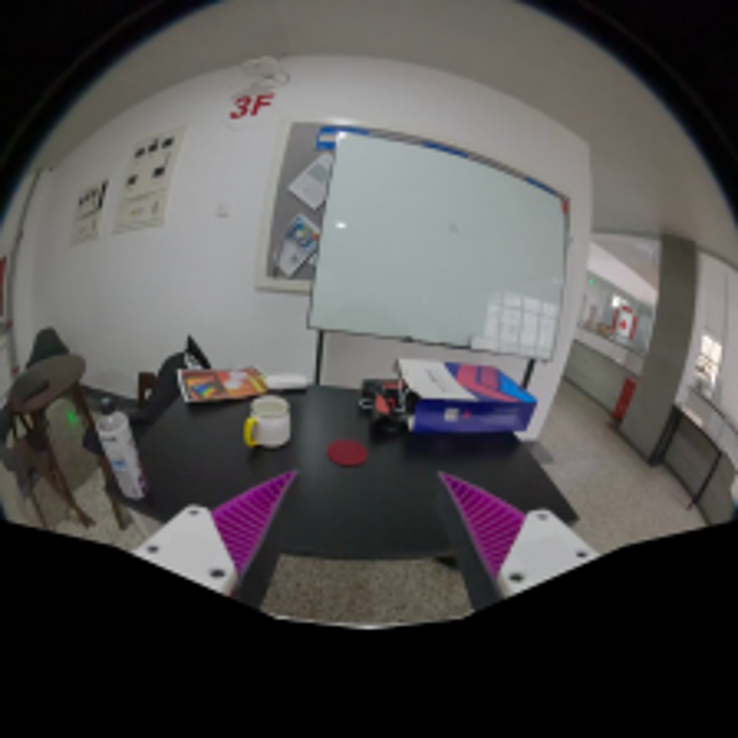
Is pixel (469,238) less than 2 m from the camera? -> yes
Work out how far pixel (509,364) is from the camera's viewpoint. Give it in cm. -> 172.0
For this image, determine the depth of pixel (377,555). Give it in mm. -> 384
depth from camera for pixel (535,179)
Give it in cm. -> 128.8
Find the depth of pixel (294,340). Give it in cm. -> 160.2
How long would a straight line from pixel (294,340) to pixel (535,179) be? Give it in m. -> 1.836
